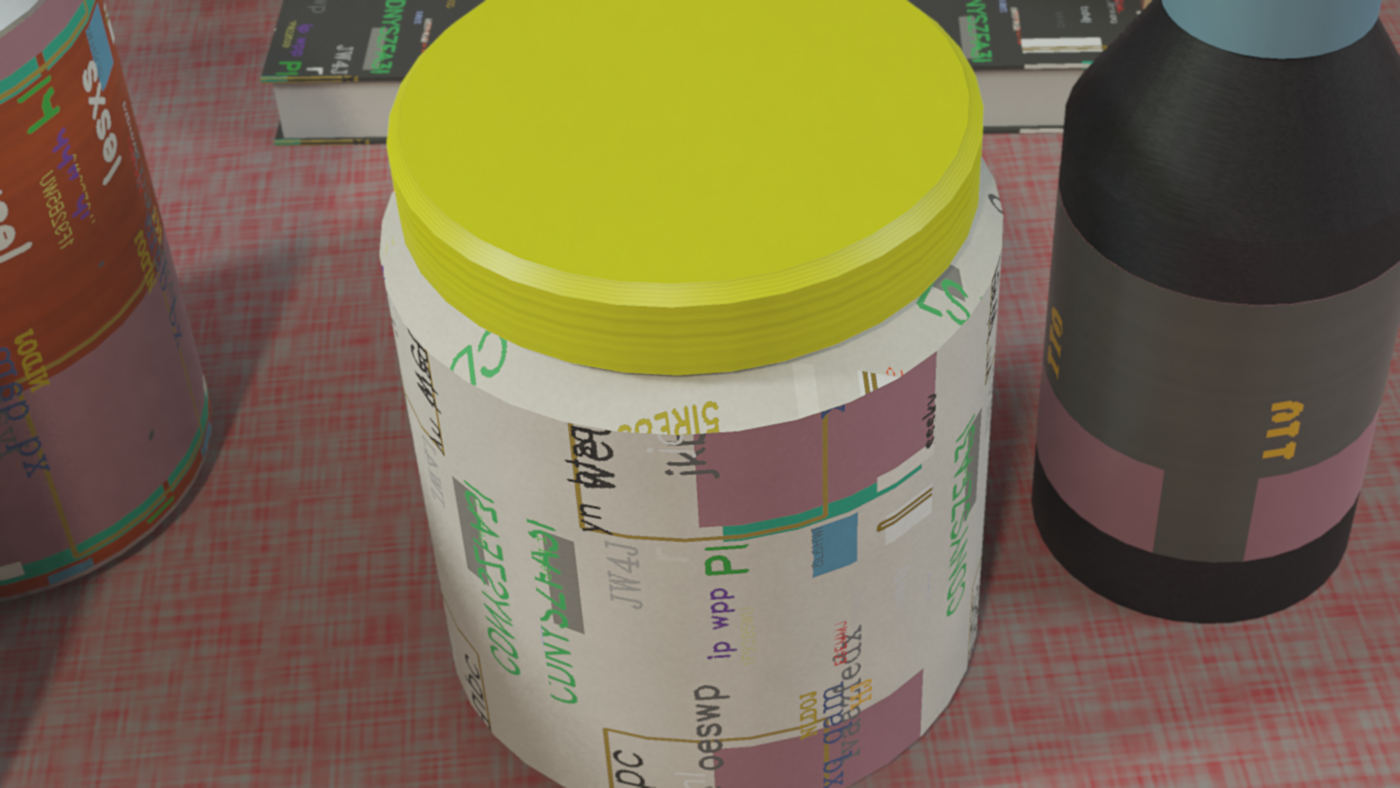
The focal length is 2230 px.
(1) Given 10 centimetres, is the jar at (699, 377) nearer the camera than that? Reply YES or NO.
Solution: NO
(2) Find the real distance, not the image one, between pixel (1050, 225) and the jar at (699, 377). Report lengths in cm. A rough figure will do.
Solution: 18 centimetres
(3) Find the depth of pixel (126, 292). Report lengths in cm. A rough figure will do.
Solution: 36 centimetres
(4) Quick one: depth of pixel (1050, 225) (cm)? A rough figure will do.
Solution: 44 centimetres
(5) Could you estimate how far pixel (1125, 316) is from the camera (cm)? A rough figure will do.
Solution: 33 centimetres
